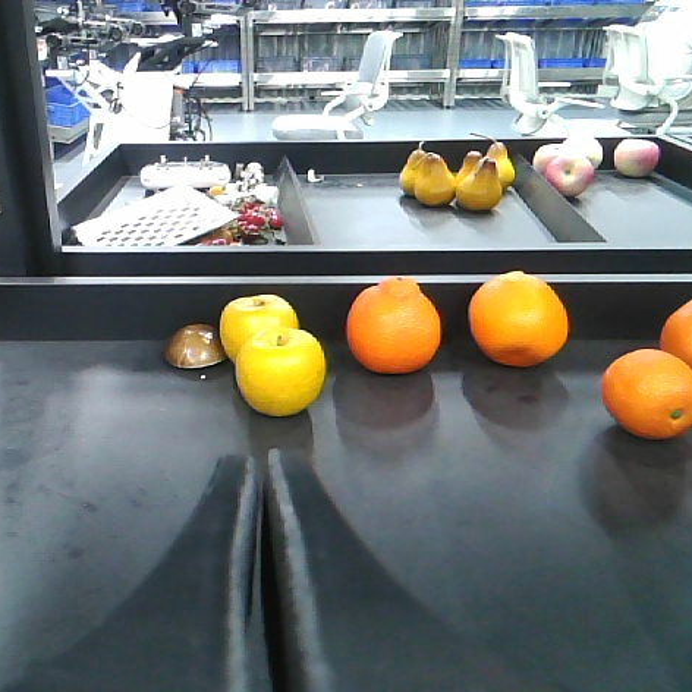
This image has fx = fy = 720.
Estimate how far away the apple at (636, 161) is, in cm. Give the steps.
Real span ~ 7.5 cm
Edges: (636, 138), (636, 176)
Span in pixels = 176 - 138 = 38 px
Distance from the camera = focal length * real span / span in pixels = 720 * 7.5 / 38 = 142.1 cm
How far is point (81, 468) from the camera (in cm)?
59.6
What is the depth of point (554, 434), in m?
0.645
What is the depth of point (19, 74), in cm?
77.8
